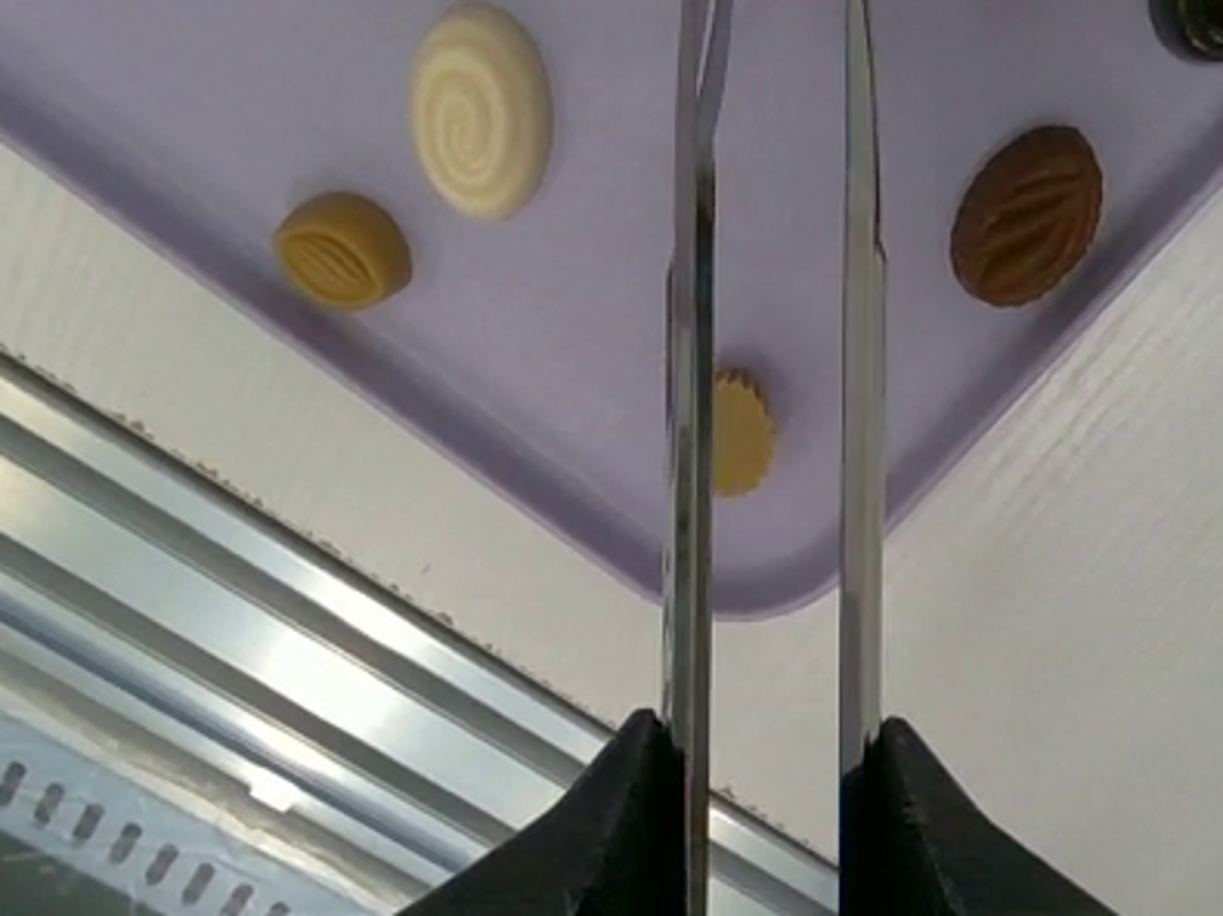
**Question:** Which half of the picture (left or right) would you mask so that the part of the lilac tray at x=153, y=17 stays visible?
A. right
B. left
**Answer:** A.

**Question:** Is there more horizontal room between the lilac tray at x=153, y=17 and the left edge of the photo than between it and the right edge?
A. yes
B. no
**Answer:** B.

